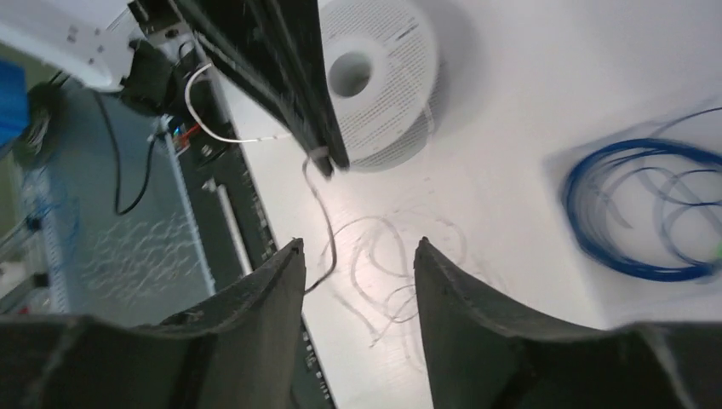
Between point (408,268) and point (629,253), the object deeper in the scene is point (408,268).
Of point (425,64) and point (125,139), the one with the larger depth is point (125,139).
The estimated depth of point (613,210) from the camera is 34.0 cm.
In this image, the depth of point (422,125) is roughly 43.4 cm.
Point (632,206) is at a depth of 33.5 cm.
